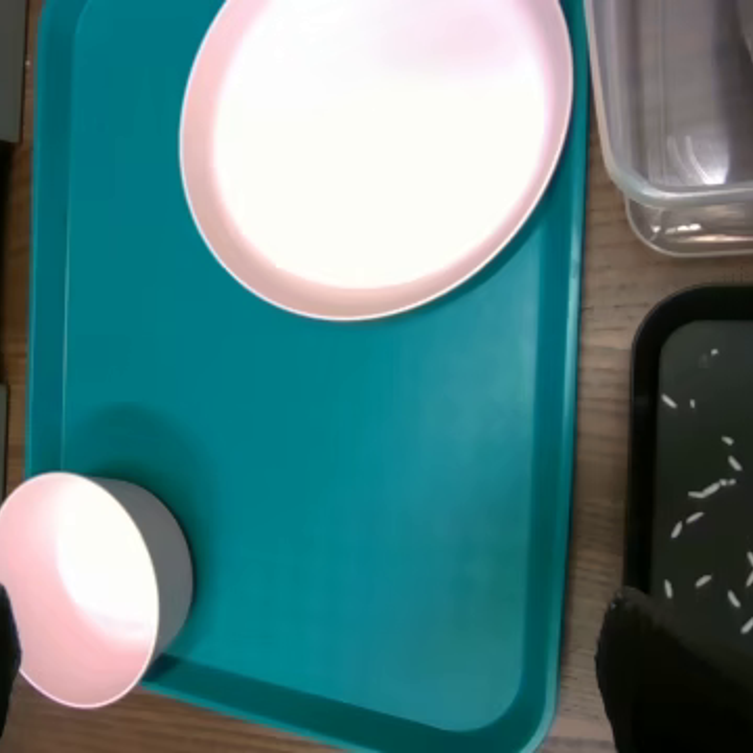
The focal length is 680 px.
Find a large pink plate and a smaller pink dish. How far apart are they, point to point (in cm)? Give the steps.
Large pink plate: pixel (377, 107), depth ≈ 31.6 cm
Smaller pink dish: pixel (88, 561), depth ≈ 38.9 cm
Difference across the image ≈ 28.1 cm
Depth difference = 38.9 - 31.6 = 7.3 cm
Distance = √(difference across the image² + depth difference²) = √(28.1² + 7.3²) = 29.0 cm
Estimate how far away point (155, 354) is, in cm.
38.0
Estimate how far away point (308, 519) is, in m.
0.339
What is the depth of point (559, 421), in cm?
28.2
